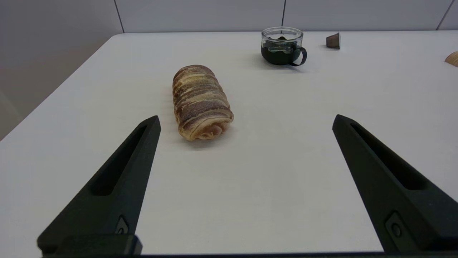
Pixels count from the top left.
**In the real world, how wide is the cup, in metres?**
Around 0.072 metres, I'd say.

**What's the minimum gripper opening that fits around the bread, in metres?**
Close to 0.067 metres.

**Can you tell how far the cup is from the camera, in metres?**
Depth: 0.410 metres.

